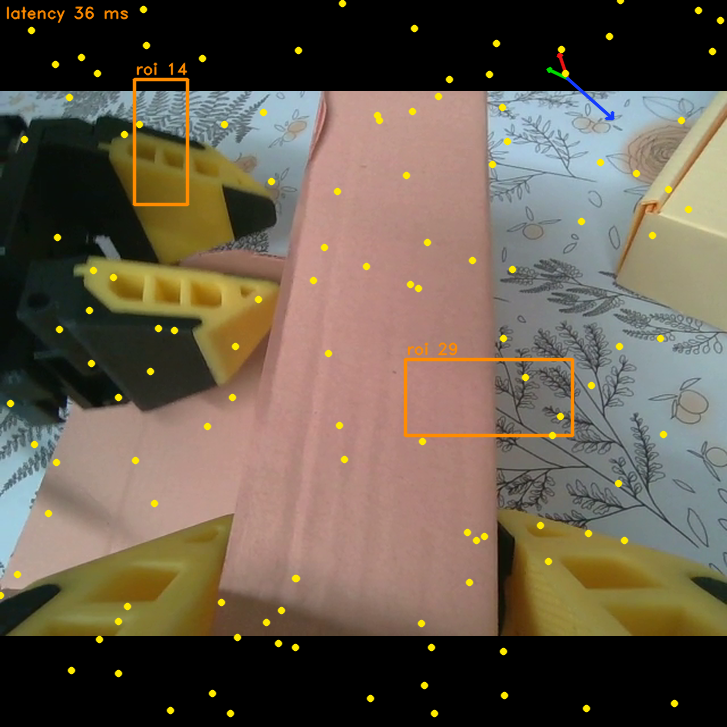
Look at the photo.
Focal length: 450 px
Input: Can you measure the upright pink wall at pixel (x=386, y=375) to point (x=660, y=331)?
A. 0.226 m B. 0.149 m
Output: B
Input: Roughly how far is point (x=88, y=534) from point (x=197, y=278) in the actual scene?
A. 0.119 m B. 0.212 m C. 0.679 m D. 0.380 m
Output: A
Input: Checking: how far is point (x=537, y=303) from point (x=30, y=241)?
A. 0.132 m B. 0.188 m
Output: B
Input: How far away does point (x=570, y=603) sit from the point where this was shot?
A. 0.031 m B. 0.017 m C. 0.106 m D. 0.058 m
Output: D
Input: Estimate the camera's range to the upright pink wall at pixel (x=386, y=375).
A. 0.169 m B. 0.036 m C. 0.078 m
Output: C
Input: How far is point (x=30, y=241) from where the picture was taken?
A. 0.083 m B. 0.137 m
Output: B
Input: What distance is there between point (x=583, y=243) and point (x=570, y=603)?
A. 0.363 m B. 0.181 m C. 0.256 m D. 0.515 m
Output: B
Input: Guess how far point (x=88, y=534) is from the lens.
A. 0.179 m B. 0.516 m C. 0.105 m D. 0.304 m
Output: A
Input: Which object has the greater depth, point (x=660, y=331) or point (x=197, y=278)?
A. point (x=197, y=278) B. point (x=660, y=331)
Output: B
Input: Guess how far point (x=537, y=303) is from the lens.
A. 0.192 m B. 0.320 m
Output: A
